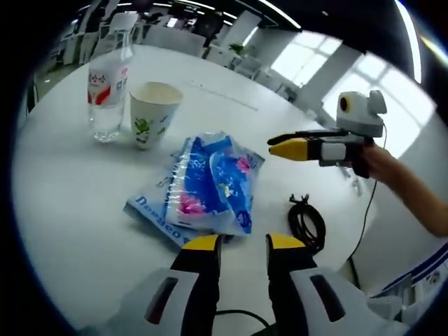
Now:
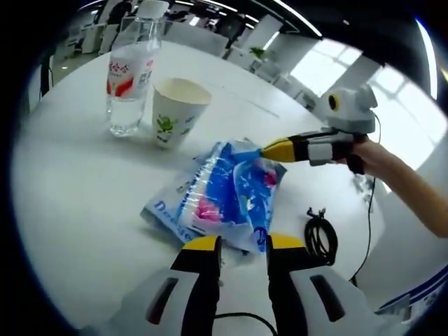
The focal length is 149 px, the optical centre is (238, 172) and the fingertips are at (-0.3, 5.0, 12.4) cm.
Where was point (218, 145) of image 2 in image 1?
[188, 140]
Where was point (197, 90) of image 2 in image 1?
[169, 91]
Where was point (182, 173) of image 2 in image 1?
[161, 169]
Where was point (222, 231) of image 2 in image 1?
[206, 221]
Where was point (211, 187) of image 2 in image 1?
[188, 182]
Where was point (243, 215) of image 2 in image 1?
[224, 203]
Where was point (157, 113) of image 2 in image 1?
[134, 116]
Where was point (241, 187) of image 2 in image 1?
[217, 175]
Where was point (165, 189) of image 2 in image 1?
[145, 185]
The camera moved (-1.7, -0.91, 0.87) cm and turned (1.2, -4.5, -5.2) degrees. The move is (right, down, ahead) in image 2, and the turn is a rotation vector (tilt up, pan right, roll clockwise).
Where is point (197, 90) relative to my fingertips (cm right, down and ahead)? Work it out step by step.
Match in image 1: (169, 91)
Lens distortion: too large to triangulate
Depth by eye ≈ 16.9 cm
Right of the camera ≈ -5.3 cm
Down from the camera ≈ -10.8 cm
From the fingertips = (right, down, depth) − fingertips = (-5.3, -10.8, 16.9) − (-0.3, 5.0, 12.4) = (-5.0, -15.8, 4.5) cm
If I closed now, would that point be between the fingertips? no
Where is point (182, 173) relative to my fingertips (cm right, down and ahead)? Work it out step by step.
Match in image 1: (161, 169)
Lens distortion: small
Without the rotation = (161, 169) rotated by (-1.2, 4.5, 5.2) degrees = (176, 166)
Disparity in y = 166 − 173 = -7 px, too small to triangulate
Depth by eye ≈ 16.6 cm
Right of the camera ≈ -6.6 cm
Down from the camera ≈ 0.1 cm
From the fingertips = (right, down, depth) − fingertips = (-6.6, 0.1, 16.6) − (-0.3, 5.0, 12.4) = (-6.3, -4.9, 4.2) cm
If I closed now, would that point be between the fingertips? no
